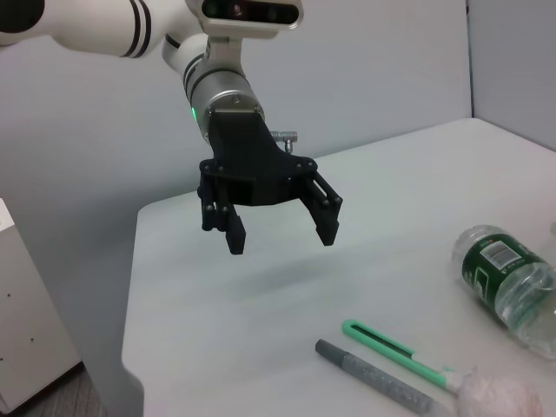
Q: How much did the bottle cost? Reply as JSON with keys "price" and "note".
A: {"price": null, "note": "can't tell the price from a photo"}
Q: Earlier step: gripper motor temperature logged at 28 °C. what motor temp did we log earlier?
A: The logged gripper motor temperature was 28 °C.
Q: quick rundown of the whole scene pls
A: A robot arm with a two-fingered gripper hangs over a white table. On the right side of the table there's a clear bottle lying down, with a slim grey stick-like item, a long-handled item and a pale fluffy-looking thing nearer the camera. There's a plain light wall or panel behind.
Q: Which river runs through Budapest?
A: The Danube runs through Budapest.
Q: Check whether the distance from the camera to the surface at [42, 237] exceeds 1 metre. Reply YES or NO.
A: NO.
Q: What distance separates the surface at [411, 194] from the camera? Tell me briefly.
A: Close to 0.707 metres.
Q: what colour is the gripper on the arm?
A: The gripper is black.
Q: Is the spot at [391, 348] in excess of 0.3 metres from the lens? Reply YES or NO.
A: YES.
